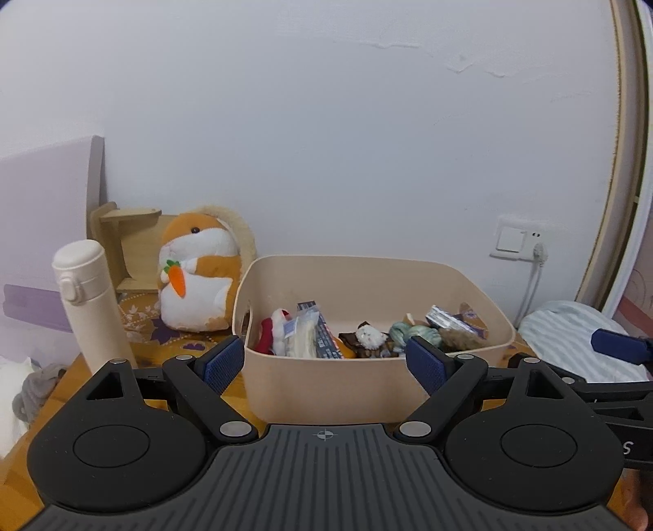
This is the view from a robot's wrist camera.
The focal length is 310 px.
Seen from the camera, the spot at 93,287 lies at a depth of 24 cm.
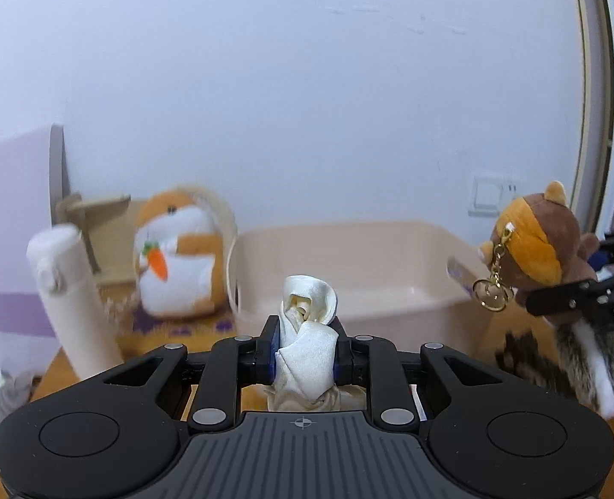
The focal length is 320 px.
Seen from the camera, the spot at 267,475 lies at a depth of 4 cm.
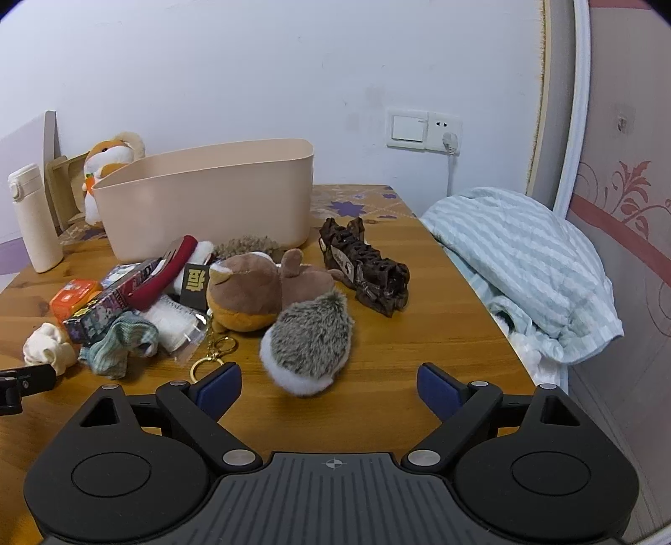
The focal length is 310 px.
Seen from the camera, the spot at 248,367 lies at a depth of 24 cm.
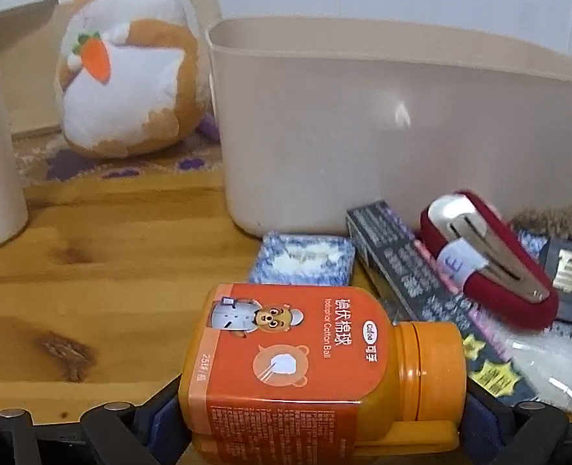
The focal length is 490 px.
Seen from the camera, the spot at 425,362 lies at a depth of 12 cm.
